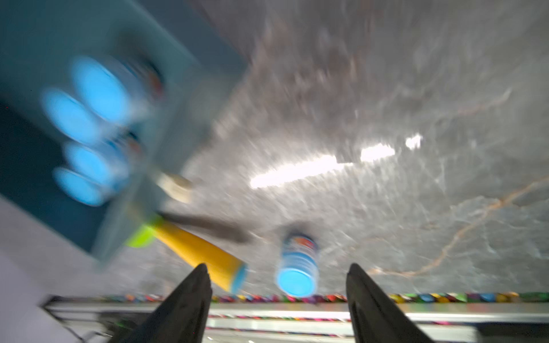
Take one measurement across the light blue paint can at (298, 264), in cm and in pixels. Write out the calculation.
Actual size ≈ 3.1 cm
Edges: (281, 261), (318, 269)
Apparent size = √((318 - 281)² + (269 - 261)²) = 38 px
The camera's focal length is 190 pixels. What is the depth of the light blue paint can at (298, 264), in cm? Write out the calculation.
Depth = focal length · actual size / apparent size = 190 · 3.1 / 38 = 15.5 cm
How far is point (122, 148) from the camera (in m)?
0.153
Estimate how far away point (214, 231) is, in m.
0.202
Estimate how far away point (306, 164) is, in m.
0.145
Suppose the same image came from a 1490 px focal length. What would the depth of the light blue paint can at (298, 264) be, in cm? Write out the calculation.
Depth = focal length · actual size / apparent size = 1490 · 3.1 / 38 = 121.6 cm
